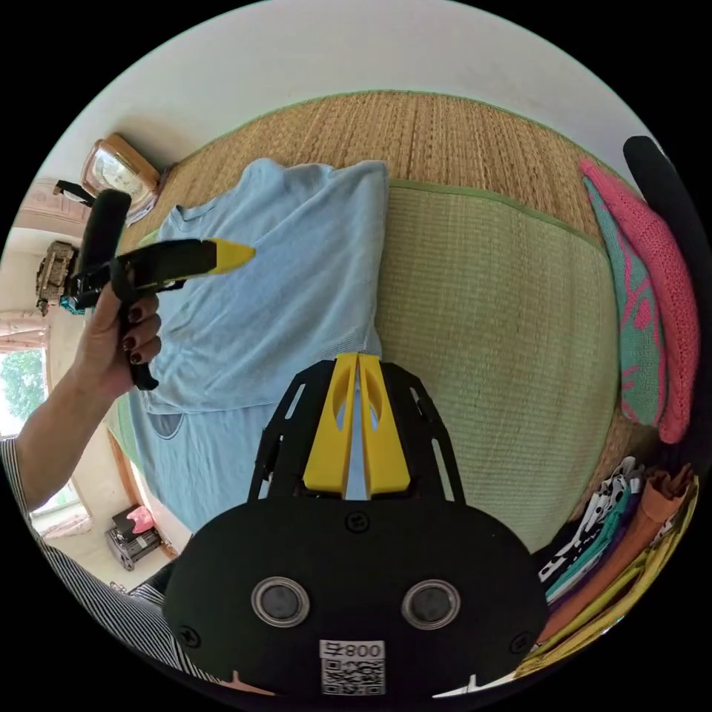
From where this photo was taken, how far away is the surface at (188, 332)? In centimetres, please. 26.1 centimetres.
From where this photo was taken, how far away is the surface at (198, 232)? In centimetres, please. 26.5 centimetres.
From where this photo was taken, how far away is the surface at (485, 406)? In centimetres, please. 19.4 centimetres.
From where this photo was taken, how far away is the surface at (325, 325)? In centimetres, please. 22.0 centimetres.
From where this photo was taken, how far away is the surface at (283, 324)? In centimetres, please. 22.8 centimetres.
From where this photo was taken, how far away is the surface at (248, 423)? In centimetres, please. 26.1 centimetres.
